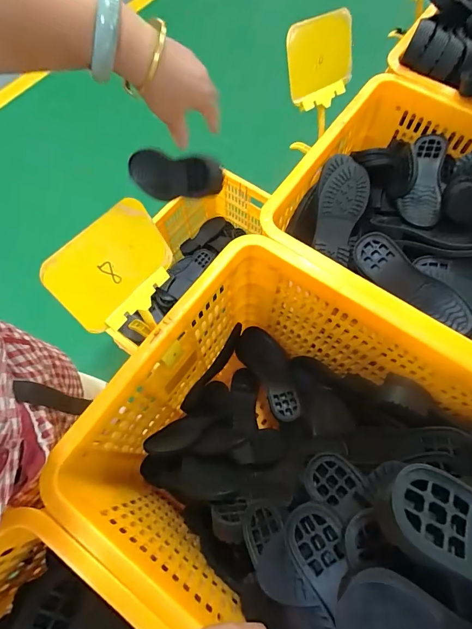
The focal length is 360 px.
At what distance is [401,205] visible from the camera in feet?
2.055

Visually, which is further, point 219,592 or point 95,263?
point 219,592

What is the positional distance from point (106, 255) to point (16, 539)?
341 millimetres

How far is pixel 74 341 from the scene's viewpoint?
0.943m

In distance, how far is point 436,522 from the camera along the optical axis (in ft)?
0.815

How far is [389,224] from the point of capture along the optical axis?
0.615m

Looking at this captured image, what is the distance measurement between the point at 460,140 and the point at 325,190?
30.5 cm

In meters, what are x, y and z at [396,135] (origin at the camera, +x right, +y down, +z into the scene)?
(0.326, -0.362, 0.726)

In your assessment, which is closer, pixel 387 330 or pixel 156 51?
pixel 156 51

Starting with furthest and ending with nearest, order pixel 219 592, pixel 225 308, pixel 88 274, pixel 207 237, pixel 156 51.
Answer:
1. pixel 207 237
2. pixel 225 308
3. pixel 219 592
4. pixel 88 274
5. pixel 156 51

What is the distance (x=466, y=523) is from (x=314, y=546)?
5.86 inches

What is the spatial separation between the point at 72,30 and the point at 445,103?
635 mm

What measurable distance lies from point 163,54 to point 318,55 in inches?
12.95

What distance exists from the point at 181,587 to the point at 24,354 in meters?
0.326

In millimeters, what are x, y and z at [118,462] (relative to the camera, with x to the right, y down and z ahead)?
(-189, 237, 574)

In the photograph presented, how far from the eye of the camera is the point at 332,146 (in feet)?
2.036

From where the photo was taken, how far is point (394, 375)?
1.850 feet

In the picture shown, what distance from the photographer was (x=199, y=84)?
359 millimetres

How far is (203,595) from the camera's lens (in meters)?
0.408

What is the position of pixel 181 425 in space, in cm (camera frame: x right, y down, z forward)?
(-10.1, 20.4, 65.6)

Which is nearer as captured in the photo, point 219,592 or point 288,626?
point 288,626

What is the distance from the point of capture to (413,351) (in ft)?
1.592

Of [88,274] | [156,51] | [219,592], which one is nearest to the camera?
[156,51]
